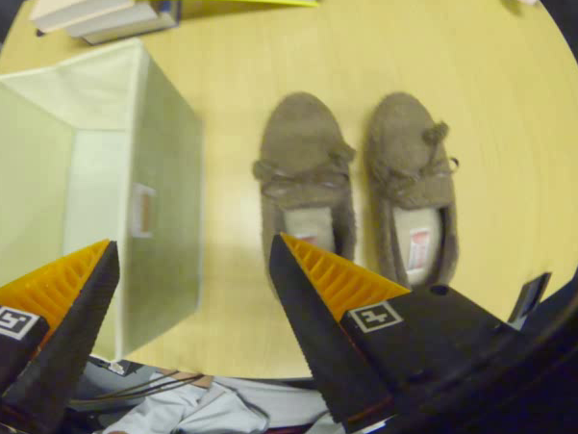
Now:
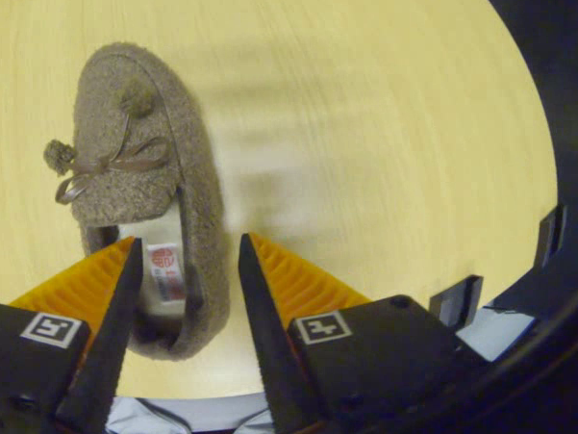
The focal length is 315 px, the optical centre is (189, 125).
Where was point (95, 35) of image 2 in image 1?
[352, 77]
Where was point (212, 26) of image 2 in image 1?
[433, 87]
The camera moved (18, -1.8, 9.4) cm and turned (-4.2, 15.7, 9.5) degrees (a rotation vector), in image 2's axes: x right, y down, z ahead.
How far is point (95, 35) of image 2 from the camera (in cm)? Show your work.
Match in image 1: (352, 77)
Lens distortion: too large to triangulate
Estimated depth ~ 29.5 cm
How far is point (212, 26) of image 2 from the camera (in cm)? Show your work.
Match in image 1: (433, 87)
Lens distortion: too large to triangulate
Estimated depth ~ 28.1 cm
